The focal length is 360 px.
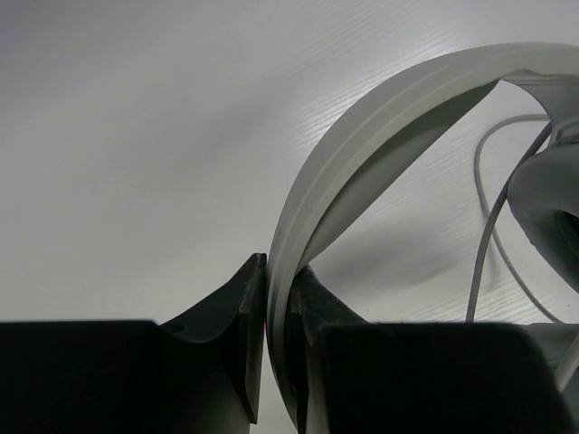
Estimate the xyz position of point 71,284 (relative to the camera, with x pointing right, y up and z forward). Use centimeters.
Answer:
(-23.0, -6.5, 36.6)

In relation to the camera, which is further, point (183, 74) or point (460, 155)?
point (183, 74)

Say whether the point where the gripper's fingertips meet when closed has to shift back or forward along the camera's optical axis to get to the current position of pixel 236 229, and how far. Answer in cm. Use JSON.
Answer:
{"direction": "forward", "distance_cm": 19.9}

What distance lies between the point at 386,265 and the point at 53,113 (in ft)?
1.241

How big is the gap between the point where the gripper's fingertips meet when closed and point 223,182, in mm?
218

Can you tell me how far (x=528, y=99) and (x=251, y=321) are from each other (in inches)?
13.80

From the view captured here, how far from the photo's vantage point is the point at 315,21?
0.344 metres

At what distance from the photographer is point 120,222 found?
0.362 meters

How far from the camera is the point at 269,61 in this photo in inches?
13.72

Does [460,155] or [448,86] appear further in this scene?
[460,155]

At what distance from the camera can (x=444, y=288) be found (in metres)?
0.327

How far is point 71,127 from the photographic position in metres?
0.369

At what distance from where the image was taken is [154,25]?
0.362 metres

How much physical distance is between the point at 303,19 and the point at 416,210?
21.6 centimetres

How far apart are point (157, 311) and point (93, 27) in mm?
305

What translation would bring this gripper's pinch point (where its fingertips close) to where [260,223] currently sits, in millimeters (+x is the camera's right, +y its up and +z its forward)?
(-25, 15, 197)

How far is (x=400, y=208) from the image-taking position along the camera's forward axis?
33.3 centimetres

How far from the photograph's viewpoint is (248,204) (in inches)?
13.70

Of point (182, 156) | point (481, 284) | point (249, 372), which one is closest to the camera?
point (249, 372)

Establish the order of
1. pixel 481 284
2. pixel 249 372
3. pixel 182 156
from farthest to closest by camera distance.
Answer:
pixel 182 156 → pixel 481 284 → pixel 249 372

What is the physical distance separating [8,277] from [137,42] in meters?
0.283

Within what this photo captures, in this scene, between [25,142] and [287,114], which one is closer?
[287,114]

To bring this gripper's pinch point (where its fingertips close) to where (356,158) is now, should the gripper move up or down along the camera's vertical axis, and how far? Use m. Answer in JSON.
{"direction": "up", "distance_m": 0.034}

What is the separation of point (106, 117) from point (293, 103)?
0.643 feet

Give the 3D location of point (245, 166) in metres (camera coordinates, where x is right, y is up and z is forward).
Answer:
(-0.046, 0.054, 0.349)

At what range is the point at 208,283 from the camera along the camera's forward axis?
13.82 inches

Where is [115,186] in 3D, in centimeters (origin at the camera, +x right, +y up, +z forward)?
(-18.2, 3.6, 36.3)
